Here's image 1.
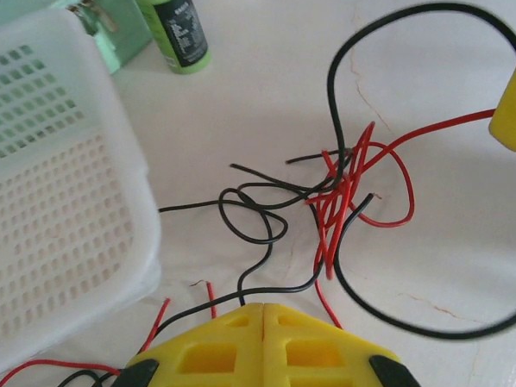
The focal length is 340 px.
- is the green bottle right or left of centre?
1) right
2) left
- 2)
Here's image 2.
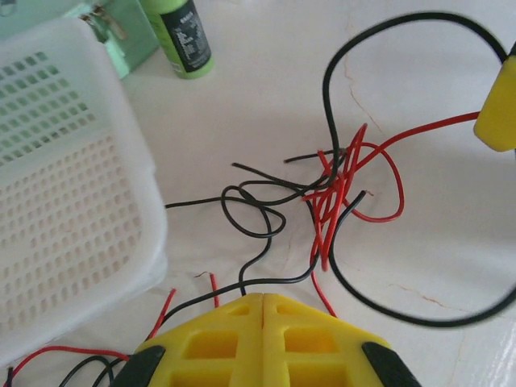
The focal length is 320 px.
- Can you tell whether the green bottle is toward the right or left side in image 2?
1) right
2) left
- 2)
